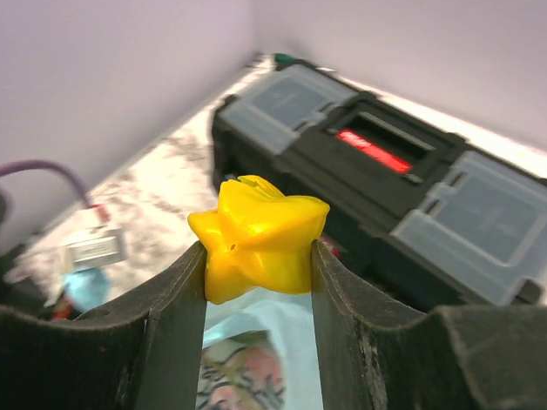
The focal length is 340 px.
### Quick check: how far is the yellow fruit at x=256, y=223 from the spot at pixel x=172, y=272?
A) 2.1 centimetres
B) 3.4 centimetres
B

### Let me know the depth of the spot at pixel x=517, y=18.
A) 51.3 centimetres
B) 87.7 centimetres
A

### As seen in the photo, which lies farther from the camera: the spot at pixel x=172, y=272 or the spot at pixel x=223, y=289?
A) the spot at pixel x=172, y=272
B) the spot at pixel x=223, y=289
B

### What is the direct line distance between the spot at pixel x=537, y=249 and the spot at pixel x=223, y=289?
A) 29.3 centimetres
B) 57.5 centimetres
A

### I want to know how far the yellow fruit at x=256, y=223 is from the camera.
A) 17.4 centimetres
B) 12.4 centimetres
B

